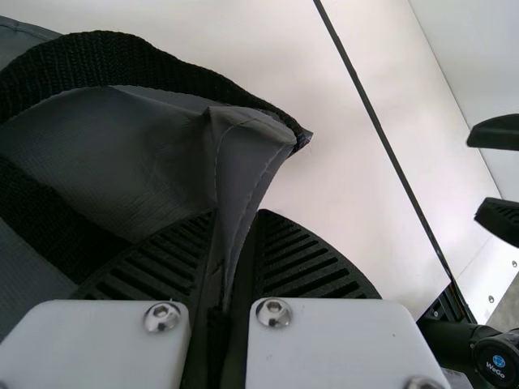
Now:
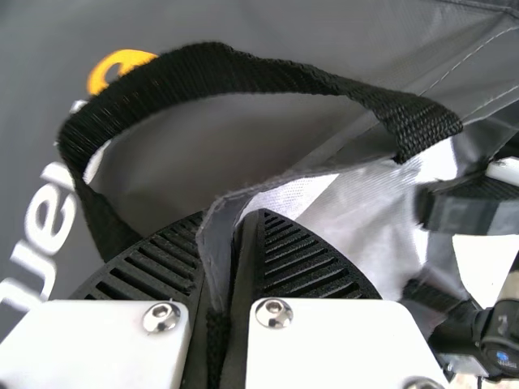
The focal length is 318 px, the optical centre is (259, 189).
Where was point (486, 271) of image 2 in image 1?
[486, 284]
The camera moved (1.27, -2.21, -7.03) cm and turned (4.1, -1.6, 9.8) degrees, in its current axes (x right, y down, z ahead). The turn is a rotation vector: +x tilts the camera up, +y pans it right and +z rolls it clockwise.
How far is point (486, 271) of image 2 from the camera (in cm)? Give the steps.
Same point in image 1: (486, 284)
Lens distortion: small
With the camera's turn undone = (486, 284) rotated by (-4.1, 1.6, -9.8) degrees = (520, 269)
Parallax in x = 520 - 486 = 34 px
Pixels from centre = 520 - 259 = 261 px
Depth = (focal length * move right - pixels from centre * move ahead) / parallax = (318 * 1.27 - 261 * (-7.03)) / 34 = (403.86 - (-1834.83)) / 34 = 2238.69 / 34 = 65.8 cm
